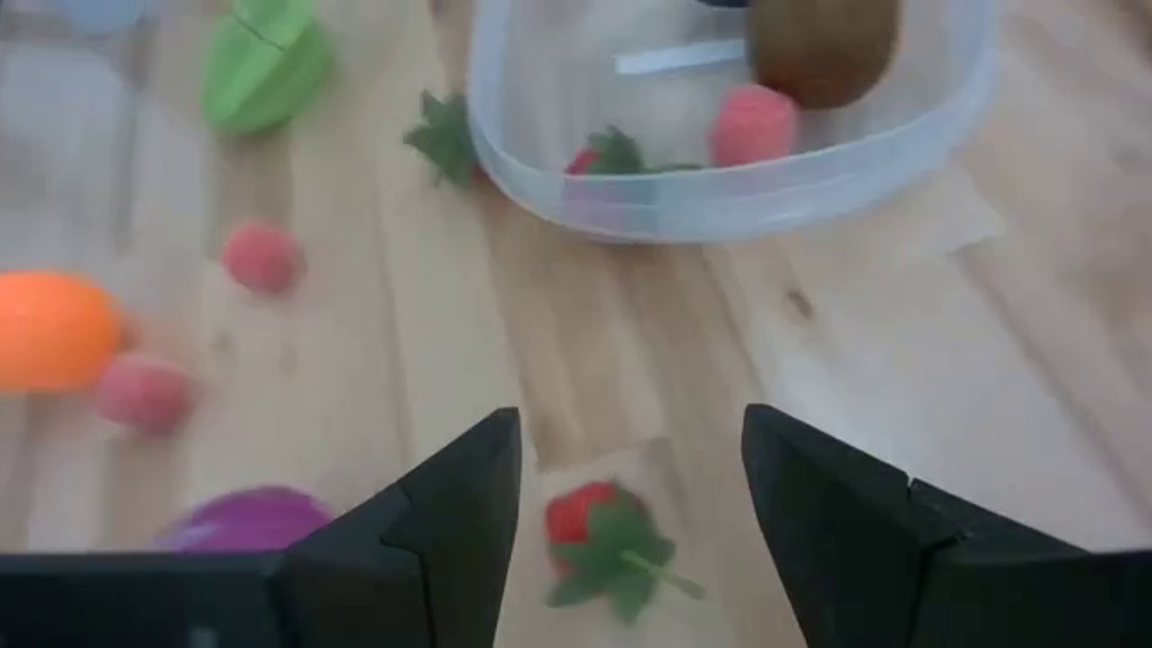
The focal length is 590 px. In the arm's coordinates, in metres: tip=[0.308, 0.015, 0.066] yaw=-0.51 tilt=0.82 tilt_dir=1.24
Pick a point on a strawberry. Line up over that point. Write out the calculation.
Strawberry: pixel (603, 533)
Going straight down, the gripper lands at: (664, 501)
Error right in the image ≈ -0.015 m
Error up in the image ≈ -0.013 m
Image right, in the arm's axes = (cos(yaw), sin(yaw)) = (cos(-0.51), sin(-0.51)) = (0.873, -0.488)
Image up, in the arm's axes = (-sin(yaw), cos(yaw)) = (0.488, 0.873)
Move = error right · image right + error up · image up = -0.015 · (0.873, -0.488) + (-0.013) · (0.488, 0.873) = (-0.019, -0.004) m
Target = tip + move = (0.308, 0.015) + (-0.019, -0.004) = (0.289, 0.011) m
Length of the move = √((-0.019)² + (-0.004)²) = 0.019 m
Lined up already (within 0.02 m)? 0.019 < 0.02, so yes
